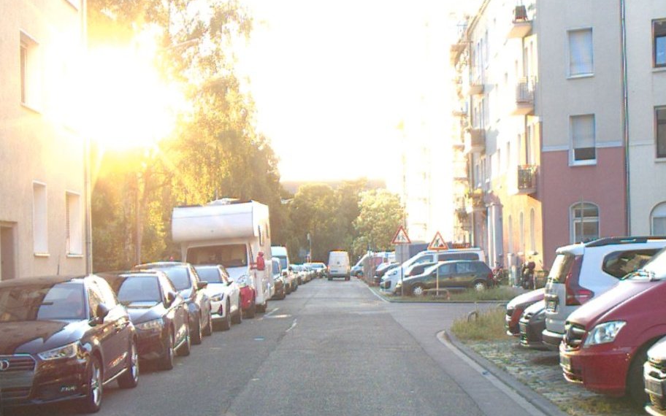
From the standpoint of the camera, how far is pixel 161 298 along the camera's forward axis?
1750 centimetres

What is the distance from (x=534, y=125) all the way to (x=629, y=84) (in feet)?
17.4

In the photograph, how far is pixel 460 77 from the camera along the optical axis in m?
76.6

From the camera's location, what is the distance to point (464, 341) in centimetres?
2078

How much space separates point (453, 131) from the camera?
7613cm

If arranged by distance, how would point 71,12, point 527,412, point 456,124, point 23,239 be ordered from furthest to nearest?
point 456,124
point 71,12
point 23,239
point 527,412

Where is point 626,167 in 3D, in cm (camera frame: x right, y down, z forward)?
(1225, -162, 4895)

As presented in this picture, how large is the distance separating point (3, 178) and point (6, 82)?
6.26 ft

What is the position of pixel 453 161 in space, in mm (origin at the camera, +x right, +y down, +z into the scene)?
(7778, -2822, 75952)

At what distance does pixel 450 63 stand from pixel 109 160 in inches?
1614

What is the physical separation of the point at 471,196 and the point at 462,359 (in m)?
53.7

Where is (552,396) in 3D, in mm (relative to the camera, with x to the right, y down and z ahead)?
(2376, 1942, 12608)

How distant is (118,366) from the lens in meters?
15.1

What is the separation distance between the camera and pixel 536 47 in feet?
168

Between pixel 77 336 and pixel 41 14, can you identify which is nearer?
pixel 77 336

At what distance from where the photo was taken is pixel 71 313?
41.9ft

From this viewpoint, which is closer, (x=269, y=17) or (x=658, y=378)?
(x=658, y=378)

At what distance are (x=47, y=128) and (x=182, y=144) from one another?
17.3m

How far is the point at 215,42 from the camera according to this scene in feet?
154

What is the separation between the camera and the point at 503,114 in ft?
207

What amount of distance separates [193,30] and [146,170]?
5.83m

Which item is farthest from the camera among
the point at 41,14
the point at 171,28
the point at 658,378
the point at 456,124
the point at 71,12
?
the point at 456,124
